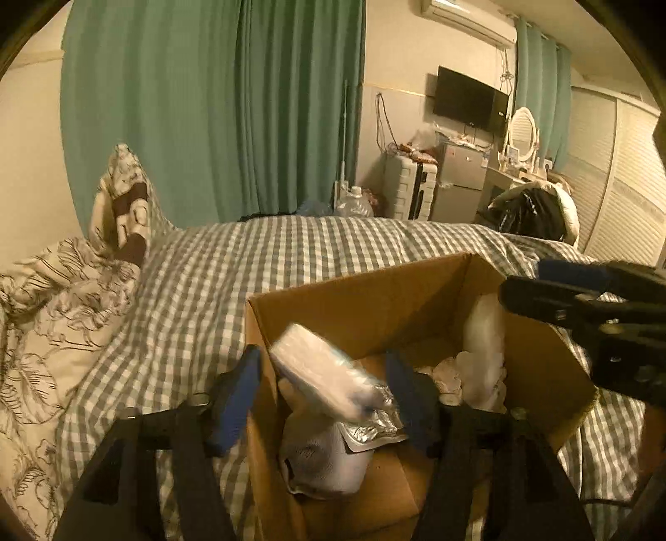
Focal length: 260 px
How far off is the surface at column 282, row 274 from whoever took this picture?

The camera is 34 centimetres from the surface at column 282, row 274.

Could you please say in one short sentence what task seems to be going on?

Grippers seem to be moving items into or out of a cardboard box.

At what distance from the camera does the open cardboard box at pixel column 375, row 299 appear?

Around 22 centimetres.

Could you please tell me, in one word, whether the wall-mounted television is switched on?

No

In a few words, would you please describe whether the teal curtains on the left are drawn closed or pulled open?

Drawn closed

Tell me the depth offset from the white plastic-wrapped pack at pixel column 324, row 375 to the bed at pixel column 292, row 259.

Roughly 27 centimetres.

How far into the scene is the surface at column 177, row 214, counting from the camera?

The depth is 94 centimetres.

